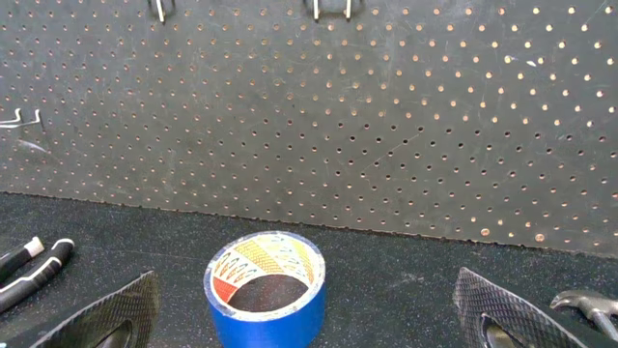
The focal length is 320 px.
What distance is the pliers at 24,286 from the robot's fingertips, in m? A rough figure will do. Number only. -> 0.32
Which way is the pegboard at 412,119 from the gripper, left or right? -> right
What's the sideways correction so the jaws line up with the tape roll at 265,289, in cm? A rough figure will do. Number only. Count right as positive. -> -4
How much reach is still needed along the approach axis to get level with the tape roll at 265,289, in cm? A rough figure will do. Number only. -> 13
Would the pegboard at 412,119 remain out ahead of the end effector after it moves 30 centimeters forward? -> no
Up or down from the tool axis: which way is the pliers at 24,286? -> down
